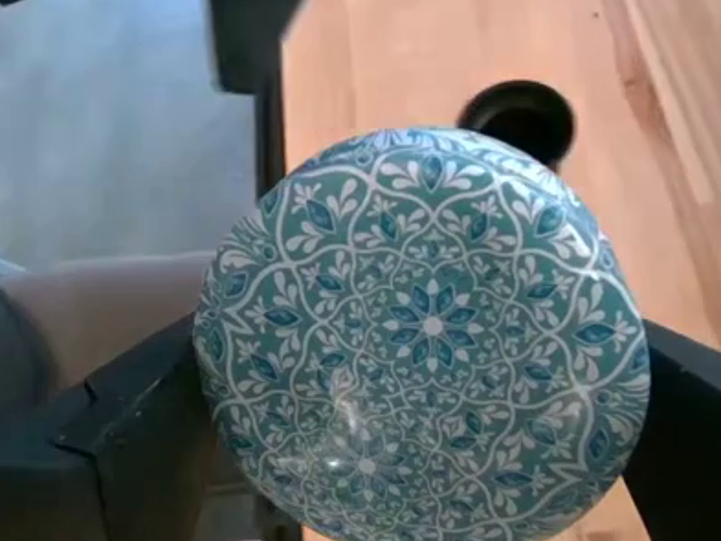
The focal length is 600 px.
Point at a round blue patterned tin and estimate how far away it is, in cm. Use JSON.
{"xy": [419, 340], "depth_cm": 7.8}
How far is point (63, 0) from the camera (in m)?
1.948
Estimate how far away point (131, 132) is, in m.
1.621
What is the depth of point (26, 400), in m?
0.578
